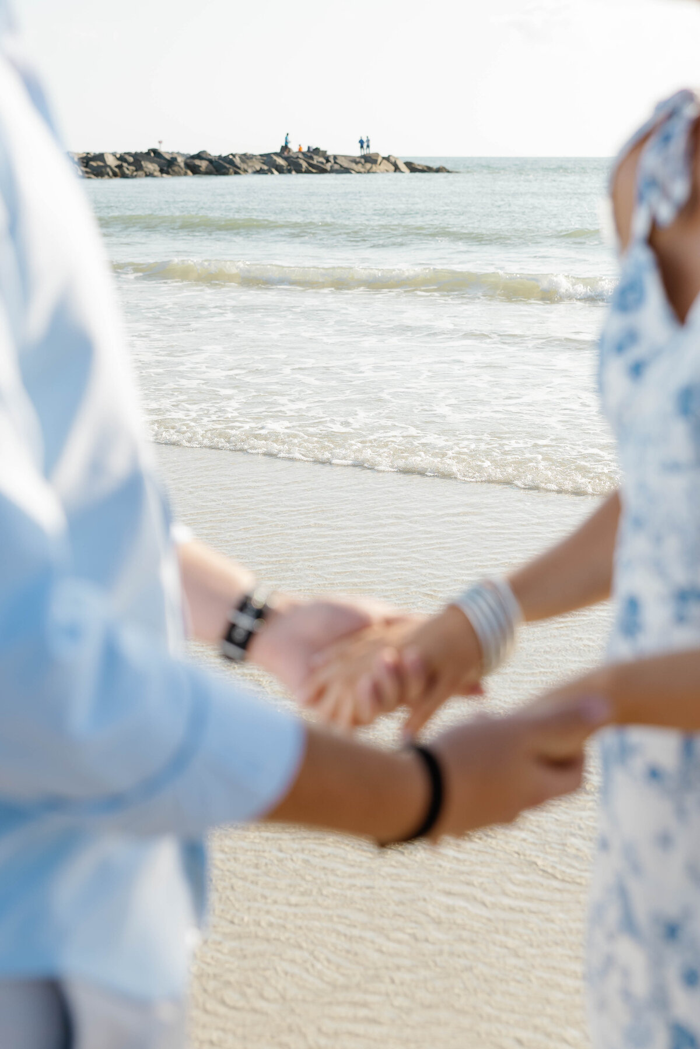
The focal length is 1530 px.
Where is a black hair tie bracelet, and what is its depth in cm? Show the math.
Location: (433, 797)
Opposite edges: (417, 840), (434, 755)
Apparent span = sqrt((434 - 417)^2 + (840 - 755)^2) = 87 px
Actual span: about 6.1 cm
Distance from the camera = focal length * actual span / apparent span = 1530 * 6.1 / 87 = 107.3 cm
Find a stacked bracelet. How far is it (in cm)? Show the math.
Location: (492, 619)
Opposite edges: (486, 579), (499, 665)
Apparent span = sqrt((499 - 486)^2 + (665 - 579)^2) = 87 px
Actual span: about 7.0 cm
Distance from the camera = focal length * actual span / apparent span = 1530 * 7.0 / 87 = 123.1 cm
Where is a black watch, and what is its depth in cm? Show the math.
Location: (245, 623)
Opposite edges: (228, 658), (263, 587)
Apparent span = sqrt((263 - 228)^2 + (658 - 587)^2) = 79 px
Actual span: about 6.3 cm
Distance from the camera = focal length * actual span / apparent span = 1530 * 6.3 / 79 = 122.0 cm
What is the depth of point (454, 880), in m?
1.479
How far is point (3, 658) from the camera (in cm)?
100.8
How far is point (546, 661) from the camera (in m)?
1.740
